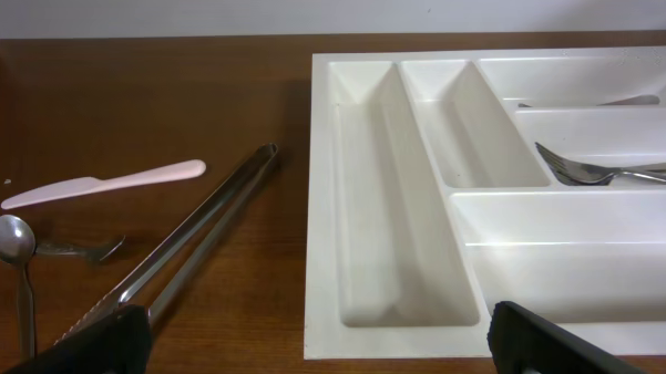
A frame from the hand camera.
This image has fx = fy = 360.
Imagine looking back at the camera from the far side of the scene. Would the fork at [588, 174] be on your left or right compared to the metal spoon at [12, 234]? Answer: left
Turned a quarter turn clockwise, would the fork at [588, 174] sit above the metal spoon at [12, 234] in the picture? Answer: no
